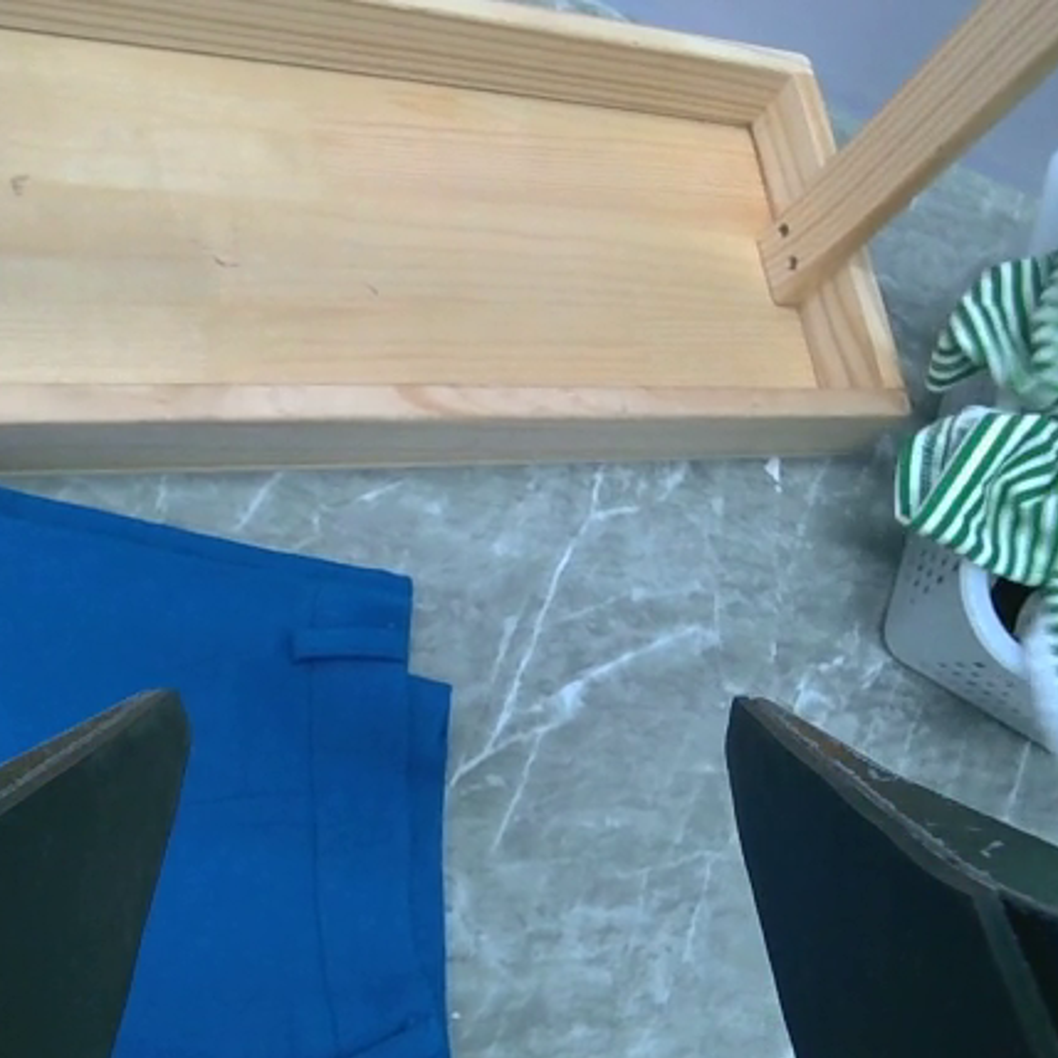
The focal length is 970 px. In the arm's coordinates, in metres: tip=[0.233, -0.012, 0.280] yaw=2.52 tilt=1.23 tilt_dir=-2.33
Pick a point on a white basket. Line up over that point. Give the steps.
White basket: at (950, 636)
Where the gripper would land: (247, 837)
Error right in the picture ~ 0.331 m
Error up in the picture ~ 0.110 m
Picture right, in the arm's axes = (cos(yaw), sin(yaw)) = (cos(2.52), sin(2.52)) = (-0.813, 0.582)
Picture up, in the arm's axes = (-sin(yaw), cos(yaw)) = (-0.582, -0.813)
Move = error right * picture right + error up * picture up = 0.331 * (-0.813, 0.582) + 0.110 * (-0.582, -0.813) = (-0.333, 0.103) m
Target = tip + move = (0.233, -0.012) + (-0.333, 0.103) = (-0.100, 0.091) m
Distance to move = sqrt((-0.333)**2 + 0.103**2) = 0.349 m
Lined up to begin with (within 0.02 m)? 0.349 >= 0.02, so no
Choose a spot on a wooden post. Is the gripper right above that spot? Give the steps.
Wooden post: at (1009, 43)
Where the gripper would land: (247, 837)
Error right in the picture ~ 0.268 m
Error up in the picture ~ 0.331 m
Picture right, in the arm's axes = (cos(yaw), sin(yaw)) = (cos(2.52), sin(2.52)) = (-0.813, 0.582)
Picture up, in the arm's axes = (-sin(yaw), cos(yaw)) = (-0.582, -0.813)
Move = error right * picture right + error up * picture up = 0.268 * (-0.813, 0.582) + 0.331 * (-0.582, -0.813) = (-0.411, -0.113) m
Target = tip + move = (0.233, -0.012) + (-0.411, -0.113) = (-0.178, -0.125) m
Distance to move = sqrt((-0.411)**2 + (-0.113)**2) = 0.426 m
Lined up (within 0.02 m)? 0.426 >= 0.02, so no
